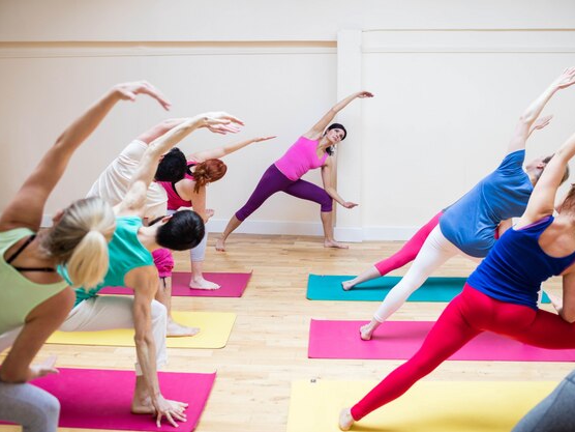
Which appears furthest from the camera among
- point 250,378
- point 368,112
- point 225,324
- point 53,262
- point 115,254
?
point 368,112

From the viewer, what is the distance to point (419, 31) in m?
5.56

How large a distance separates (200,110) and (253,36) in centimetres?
87

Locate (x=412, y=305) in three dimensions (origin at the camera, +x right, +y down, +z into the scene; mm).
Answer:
(825, 589, 4077)

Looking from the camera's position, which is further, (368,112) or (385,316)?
(368,112)

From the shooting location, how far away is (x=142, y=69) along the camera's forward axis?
590 centimetres

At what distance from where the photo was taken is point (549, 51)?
217 inches

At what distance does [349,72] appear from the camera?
5573 mm

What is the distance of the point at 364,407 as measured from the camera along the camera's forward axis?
2439 millimetres

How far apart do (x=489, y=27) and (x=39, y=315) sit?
4897mm

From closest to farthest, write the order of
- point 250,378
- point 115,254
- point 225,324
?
point 115,254
point 250,378
point 225,324

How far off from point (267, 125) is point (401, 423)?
383cm

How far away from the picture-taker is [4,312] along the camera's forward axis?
5.79ft

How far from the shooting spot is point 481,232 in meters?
3.24

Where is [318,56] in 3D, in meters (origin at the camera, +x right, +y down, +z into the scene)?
(0.29, -1.49, 5.75)

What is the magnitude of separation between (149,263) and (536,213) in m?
1.44

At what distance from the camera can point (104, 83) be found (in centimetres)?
596

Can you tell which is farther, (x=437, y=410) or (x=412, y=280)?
(x=412, y=280)

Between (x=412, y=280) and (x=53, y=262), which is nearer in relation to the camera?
(x=53, y=262)

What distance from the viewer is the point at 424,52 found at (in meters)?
5.58

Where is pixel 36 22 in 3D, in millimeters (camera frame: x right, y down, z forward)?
(-2392, -1845, 5879)

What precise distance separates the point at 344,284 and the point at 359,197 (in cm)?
158

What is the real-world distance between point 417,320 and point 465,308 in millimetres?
1497
